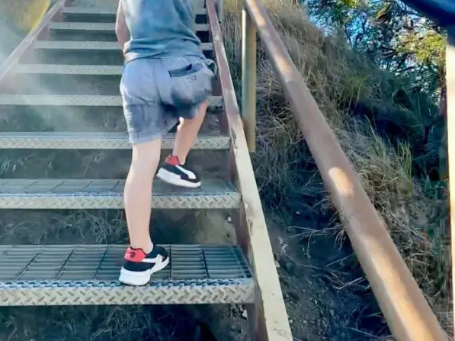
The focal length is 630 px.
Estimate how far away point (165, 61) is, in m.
1.85
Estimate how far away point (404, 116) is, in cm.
314.4
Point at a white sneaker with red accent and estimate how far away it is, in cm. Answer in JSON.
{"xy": [142, 265], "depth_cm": 169.1}
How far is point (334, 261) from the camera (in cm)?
220.3
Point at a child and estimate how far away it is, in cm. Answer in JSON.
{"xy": [166, 59], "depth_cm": 184.9}
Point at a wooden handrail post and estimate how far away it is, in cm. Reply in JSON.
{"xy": [249, 40], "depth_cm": 240.7}
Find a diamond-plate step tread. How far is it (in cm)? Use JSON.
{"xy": [72, 140], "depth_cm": 225.1}
